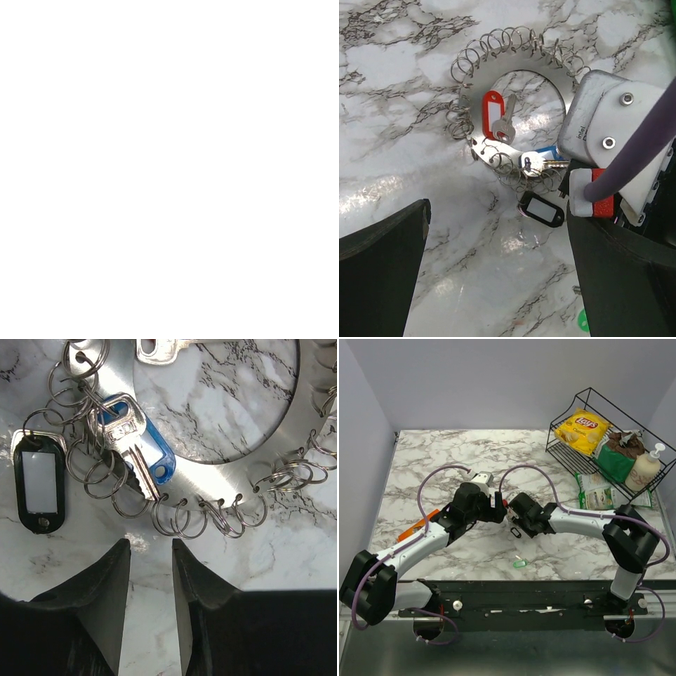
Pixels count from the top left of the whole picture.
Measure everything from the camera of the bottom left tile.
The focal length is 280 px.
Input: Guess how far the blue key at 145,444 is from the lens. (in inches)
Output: Around 5.2 in.
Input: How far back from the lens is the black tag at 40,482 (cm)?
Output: Somewhere near 13.2 cm.
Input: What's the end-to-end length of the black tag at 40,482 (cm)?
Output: Probably 5.0 cm.
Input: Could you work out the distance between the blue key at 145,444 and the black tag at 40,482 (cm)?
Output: About 5.3 cm apart.
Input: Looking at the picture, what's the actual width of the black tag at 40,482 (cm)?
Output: 2.2 cm wide.
